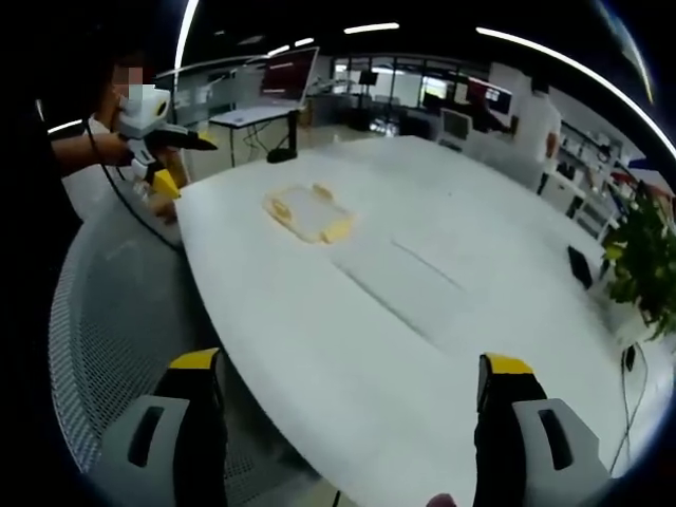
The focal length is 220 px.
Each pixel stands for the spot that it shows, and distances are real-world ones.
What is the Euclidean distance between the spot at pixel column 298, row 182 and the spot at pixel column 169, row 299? roughly 385 millimetres
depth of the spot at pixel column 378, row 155 roughly 713 millimetres
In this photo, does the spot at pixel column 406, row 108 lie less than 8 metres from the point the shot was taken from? yes
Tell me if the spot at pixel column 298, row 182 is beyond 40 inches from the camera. no
